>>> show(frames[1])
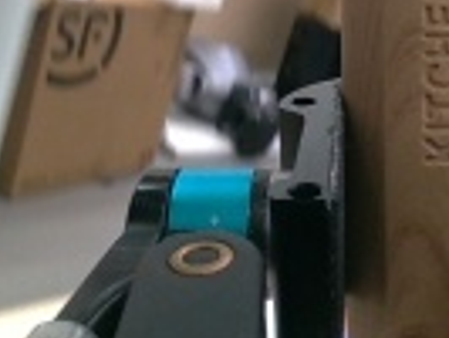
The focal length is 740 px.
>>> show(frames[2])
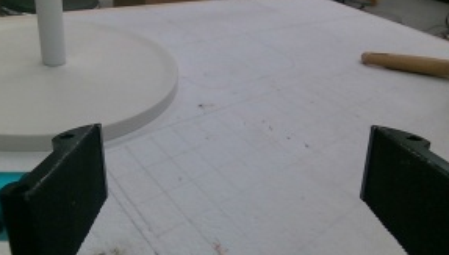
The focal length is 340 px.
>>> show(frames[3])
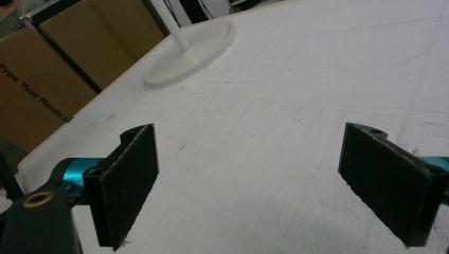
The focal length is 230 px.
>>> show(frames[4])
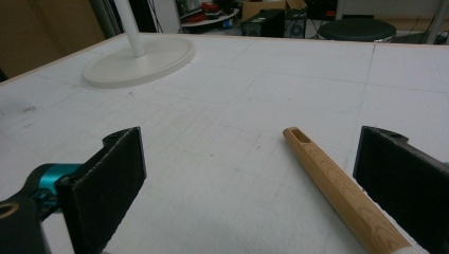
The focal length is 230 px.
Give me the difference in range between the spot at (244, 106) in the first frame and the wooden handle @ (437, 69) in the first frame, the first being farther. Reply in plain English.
That's about 2.41 m.
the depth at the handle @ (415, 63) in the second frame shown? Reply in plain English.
Approximately 0.42 m.
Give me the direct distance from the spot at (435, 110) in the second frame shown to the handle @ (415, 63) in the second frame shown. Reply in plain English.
About 0.09 m apart.
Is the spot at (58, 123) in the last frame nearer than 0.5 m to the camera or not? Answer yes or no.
Yes.
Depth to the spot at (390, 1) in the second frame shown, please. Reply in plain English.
About 3.80 m.
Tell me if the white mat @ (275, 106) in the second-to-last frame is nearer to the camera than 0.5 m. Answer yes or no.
Yes.
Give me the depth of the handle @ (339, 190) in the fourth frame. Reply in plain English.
Depth: 0.15 m.
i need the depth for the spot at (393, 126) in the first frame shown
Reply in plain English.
Depth: 0.08 m.
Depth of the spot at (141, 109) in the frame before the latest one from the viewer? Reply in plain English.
Close to 0.38 m.
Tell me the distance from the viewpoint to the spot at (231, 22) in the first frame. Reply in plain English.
The camera is 3.18 m from the spot at (231, 22) in the first frame.
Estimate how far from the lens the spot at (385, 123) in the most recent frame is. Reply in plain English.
It's 0.21 m away.
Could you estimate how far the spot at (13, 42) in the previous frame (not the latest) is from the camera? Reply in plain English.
It's 1.44 m away.
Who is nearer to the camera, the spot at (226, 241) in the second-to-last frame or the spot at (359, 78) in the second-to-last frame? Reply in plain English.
The spot at (226, 241) in the second-to-last frame is nearer.
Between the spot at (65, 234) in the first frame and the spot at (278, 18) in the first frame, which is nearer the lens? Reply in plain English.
Closer: the spot at (65, 234) in the first frame
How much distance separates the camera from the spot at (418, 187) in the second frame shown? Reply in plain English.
0.08 m or so.
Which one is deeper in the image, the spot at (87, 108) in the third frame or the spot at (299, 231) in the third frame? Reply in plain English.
The spot at (87, 108) in the third frame, it's more distant.
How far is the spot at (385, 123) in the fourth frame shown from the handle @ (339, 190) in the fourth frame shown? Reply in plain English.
I'd say 0.11 m.
